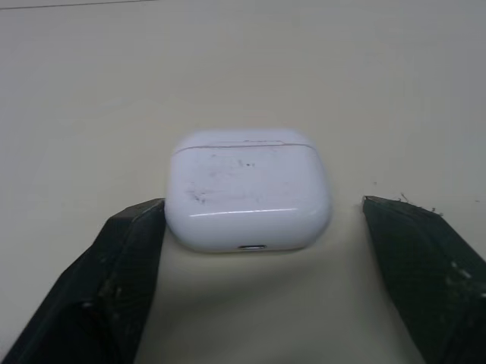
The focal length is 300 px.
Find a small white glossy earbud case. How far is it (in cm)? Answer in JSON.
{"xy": [248, 189], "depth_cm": 8.9}
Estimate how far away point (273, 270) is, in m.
0.093
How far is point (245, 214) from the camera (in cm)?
8.5
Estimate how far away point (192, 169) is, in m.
0.093
